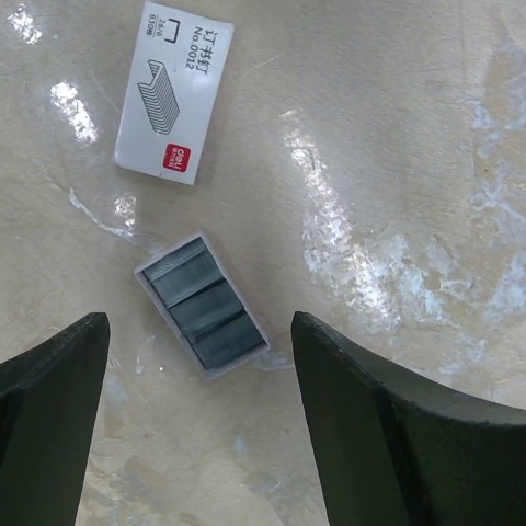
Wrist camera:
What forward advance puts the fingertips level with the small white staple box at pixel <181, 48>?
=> about 6.4 cm
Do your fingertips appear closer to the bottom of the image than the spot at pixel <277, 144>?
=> yes
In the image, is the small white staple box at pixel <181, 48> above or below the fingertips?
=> above
